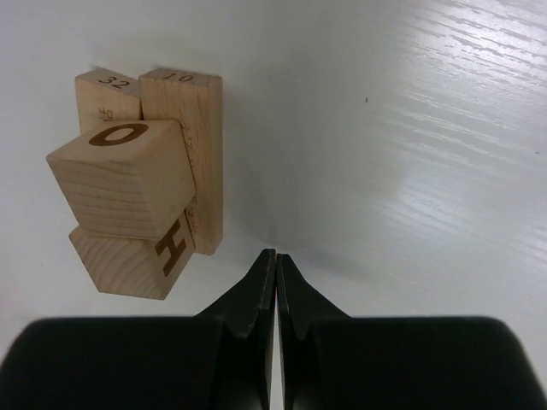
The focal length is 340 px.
Which is nearest the camera out of the surface at (374,40) and the surface at (383,309)? Answer: The surface at (374,40).
Checking: how far is the surface at (179,52) from my camera right now, in centimetres? Answer: 12 centimeters.
Looking at this photo, what's the depth of the surface at (135,136), in centimetres? Answer: 10 centimeters.
What's the range from the camera to the surface at (20,35), in centimetres? Answer: 12 centimeters.
